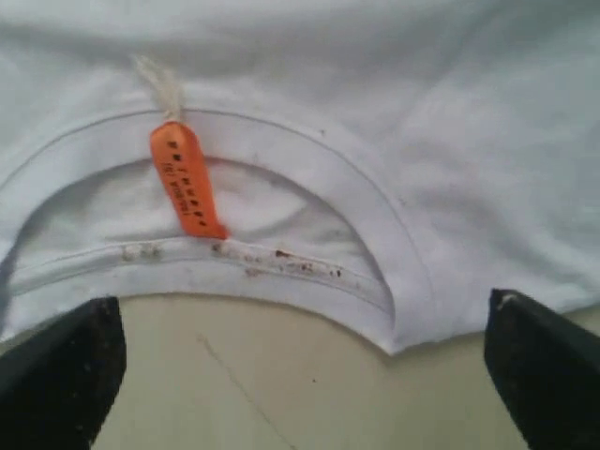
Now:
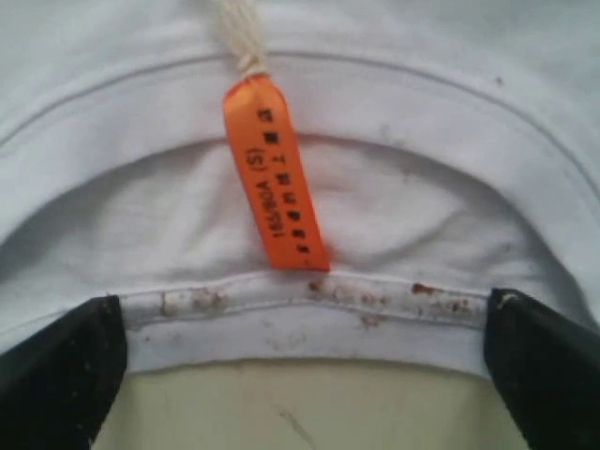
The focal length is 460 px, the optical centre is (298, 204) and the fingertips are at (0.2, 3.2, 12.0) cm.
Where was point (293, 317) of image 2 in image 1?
[204, 267]
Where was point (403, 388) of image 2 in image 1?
[277, 320]
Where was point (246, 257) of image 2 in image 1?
[174, 227]
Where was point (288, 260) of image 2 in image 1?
[195, 230]
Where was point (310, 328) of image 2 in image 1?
[215, 275]
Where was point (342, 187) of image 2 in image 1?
[234, 190]
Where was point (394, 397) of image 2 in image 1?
[271, 326]
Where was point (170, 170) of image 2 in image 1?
[132, 174]
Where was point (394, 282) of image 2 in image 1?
[263, 249]
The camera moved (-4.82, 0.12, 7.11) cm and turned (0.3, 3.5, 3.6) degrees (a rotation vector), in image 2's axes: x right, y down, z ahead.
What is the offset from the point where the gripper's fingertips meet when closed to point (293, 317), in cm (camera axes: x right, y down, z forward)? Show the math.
In image 1: (204, 267)
Lens distortion: small
Corrected for the turn = (204, 267) rotated by (-0.3, -3.5, -3.6) degrees = (179, 277)
Disparity in x = 179 - 293 = -114 px
Pixels from centre = 179 - 298 = -119 px
Depth = (focal length * move right - pixels from centre * move ahead) / disparity = (460 * (-4.82) - (-119) * 7.11) / (-114) = (-2217.2 - (-846.09)) / (-114) = -1371.11 / (-114) = 12.0 cm
Right of the camera = (x - centre x) * depth / focal length = (293 - 298) * 12.0 / 460 = -0.1 cm
Down from the camera = (y - centre y) * depth / focal length = (317 - 204) * 12.0 / 460 = 2.9 cm
From the fingertips = (right, down, depth) - fingertips = (-0.1, 2.9, 12.0) - (0.2, 3.2, 12.0) = (-0.3, -0.3, 0.0) cm
Between the fingers? yes
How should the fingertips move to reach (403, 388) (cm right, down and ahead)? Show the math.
In image 1: (277, 320)
Lens distortion: small
Corrected for the turn = (277, 320) rotated by (-0.3, -3.5, -3.6) degrees = (256, 325)
Disparity in x = 256 - 403 = -147 px
Pixels from centre = 256 - 298 = -42 px
Depth = (focal length * move right - pixels from centre * move ahead) / disparity = (460 * (-4.82) - (-42) * 7.11) / (-147) = (-2217.2 - (-298.62)) / (-147) = -1918.58 / (-147) = 13.1 cm
Right of the camera = (x - centre x) * depth / focal length = (403 - 298) * 13.1 / 460 = 3.0 cm
Down from the camera = (y - centre y) * depth / focal length = (388 - 204) * 13.1 / 460 = 5.2 cm
From the fingertips = (right, down, depth) - fingertips = (3.0, 5.2, 13.1) - (0.2, 3.2, 12.0) = (2.8, 2.0, 1.1) cm
Between the fingers? no
